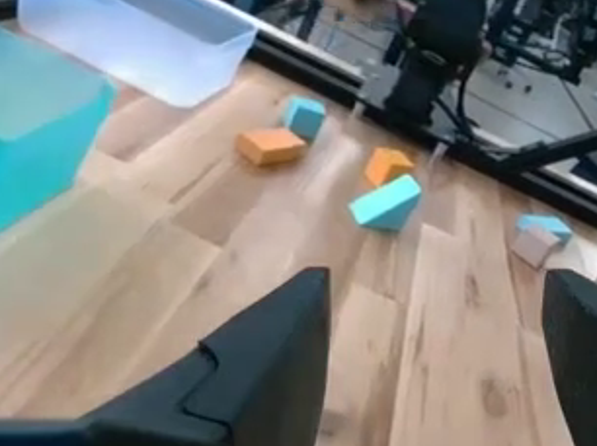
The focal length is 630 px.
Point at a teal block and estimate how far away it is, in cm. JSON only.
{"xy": [383, 207], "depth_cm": 51.8}
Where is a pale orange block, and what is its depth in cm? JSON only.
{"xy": [389, 166], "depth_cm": 58.0}
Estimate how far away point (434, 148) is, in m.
0.743
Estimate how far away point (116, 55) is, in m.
0.537
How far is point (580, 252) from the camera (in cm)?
67.7
